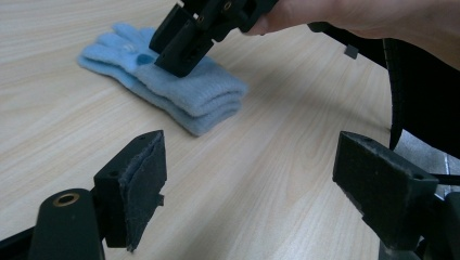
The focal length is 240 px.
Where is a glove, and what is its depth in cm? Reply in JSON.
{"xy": [207, 98], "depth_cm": 17.0}
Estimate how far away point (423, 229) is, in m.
0.066
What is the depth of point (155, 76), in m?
0.172
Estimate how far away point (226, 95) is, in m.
0.186
